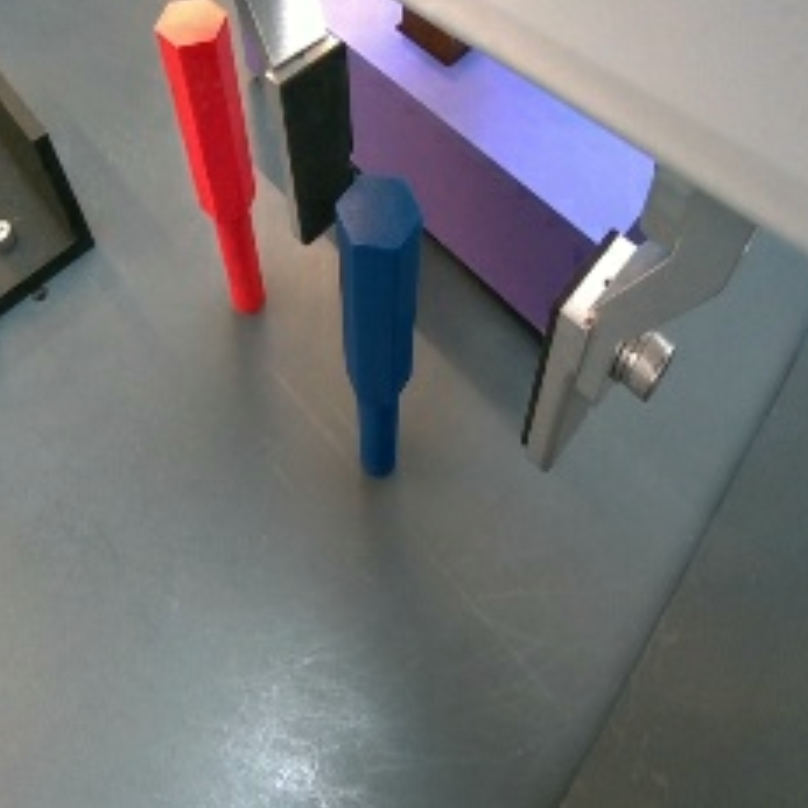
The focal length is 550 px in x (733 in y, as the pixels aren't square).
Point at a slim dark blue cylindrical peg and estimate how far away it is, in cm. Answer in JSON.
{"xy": [379, 218], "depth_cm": 13.9}
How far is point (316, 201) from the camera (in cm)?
16.6
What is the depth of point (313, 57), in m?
0.14
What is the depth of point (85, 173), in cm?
28.7
